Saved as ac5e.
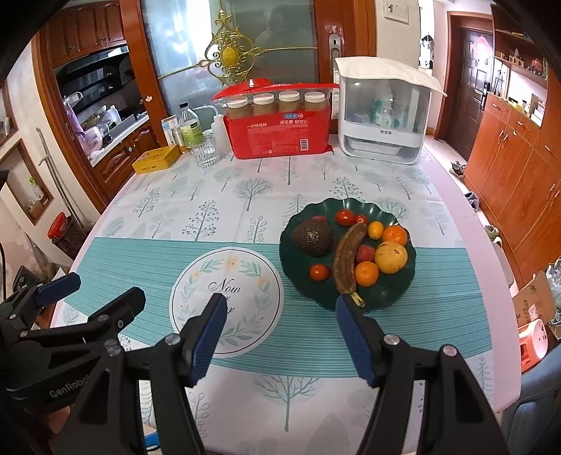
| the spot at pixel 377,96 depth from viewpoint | 42.3 cm |
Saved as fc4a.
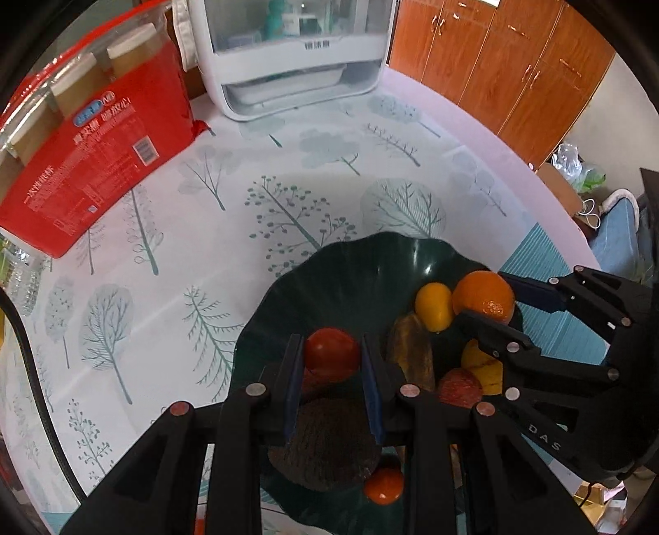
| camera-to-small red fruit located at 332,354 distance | 11.0 cm |
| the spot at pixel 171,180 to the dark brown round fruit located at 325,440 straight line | 30.0 cm |
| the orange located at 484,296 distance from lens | 13.7 cm |
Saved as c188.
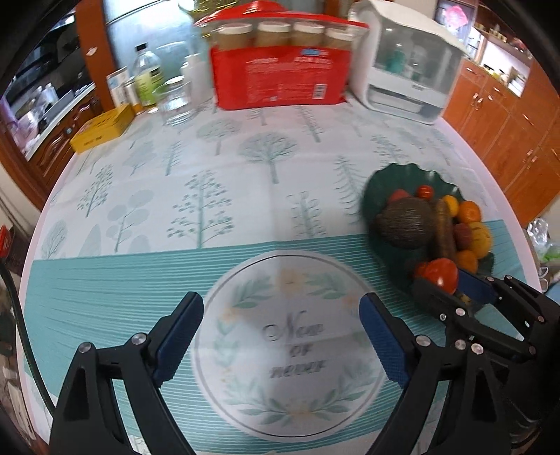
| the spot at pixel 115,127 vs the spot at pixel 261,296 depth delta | 13.7 cm |
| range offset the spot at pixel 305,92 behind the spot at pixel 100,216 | 12.2 cm |
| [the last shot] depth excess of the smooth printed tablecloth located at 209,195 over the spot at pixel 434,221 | 7.2 cm |
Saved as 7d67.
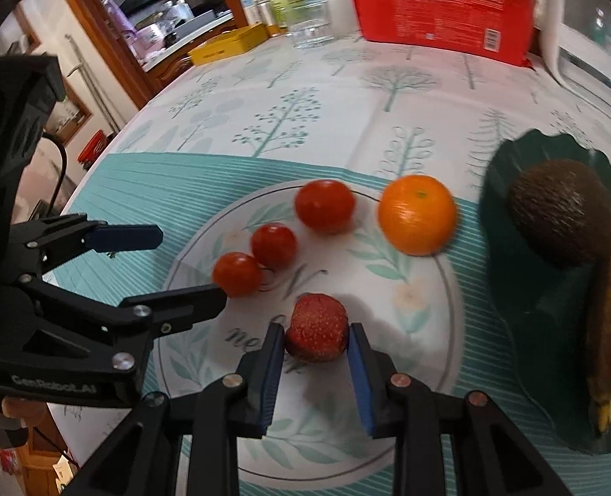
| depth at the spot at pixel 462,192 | 15.5 cm |
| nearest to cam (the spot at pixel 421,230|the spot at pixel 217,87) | the spot at pixel 421,230 |
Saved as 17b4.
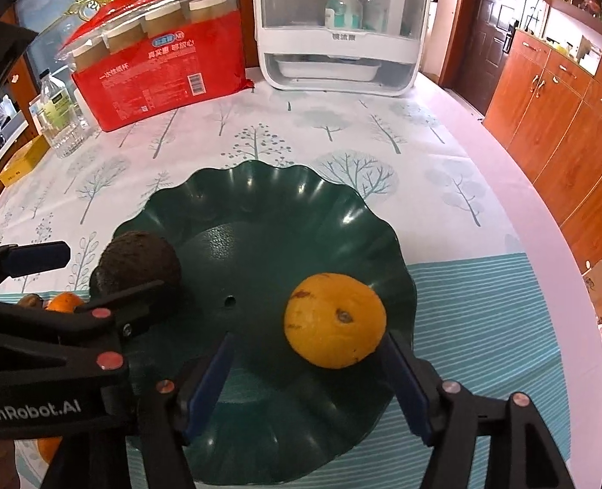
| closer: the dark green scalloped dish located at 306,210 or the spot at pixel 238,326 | the spot at pixel 238,326 |
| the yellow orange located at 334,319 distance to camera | 11.9 cm |
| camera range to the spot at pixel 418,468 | 10.9 cm |
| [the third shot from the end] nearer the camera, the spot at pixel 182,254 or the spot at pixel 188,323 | the spot at pixel 188,323 |
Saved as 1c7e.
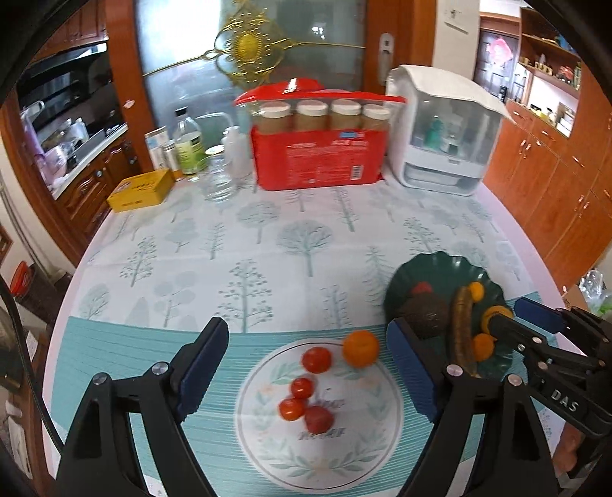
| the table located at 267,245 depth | 39.7 cm |
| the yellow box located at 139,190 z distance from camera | 45.8 cm |
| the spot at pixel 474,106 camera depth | 32.9 cm |
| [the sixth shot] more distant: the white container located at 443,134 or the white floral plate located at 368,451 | the white container |
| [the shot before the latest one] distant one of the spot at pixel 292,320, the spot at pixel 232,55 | the spot at pixel 232,55 |
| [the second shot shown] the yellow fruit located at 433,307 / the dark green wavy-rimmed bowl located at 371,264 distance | 5.6 cm |
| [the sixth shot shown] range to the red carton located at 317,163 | 44.9 cm |
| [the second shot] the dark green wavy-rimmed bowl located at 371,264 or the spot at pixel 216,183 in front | the dark green wavy-rimmed bowl located at 371,264 |
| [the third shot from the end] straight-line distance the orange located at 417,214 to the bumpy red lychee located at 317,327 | 7.2 cm |
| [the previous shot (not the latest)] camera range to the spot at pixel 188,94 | 35.1 cm |
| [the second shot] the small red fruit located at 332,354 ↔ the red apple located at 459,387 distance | 8.8 cm |
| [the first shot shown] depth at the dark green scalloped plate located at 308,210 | 41.2 cm |
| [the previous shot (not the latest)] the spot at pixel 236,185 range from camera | 22.1 cm |
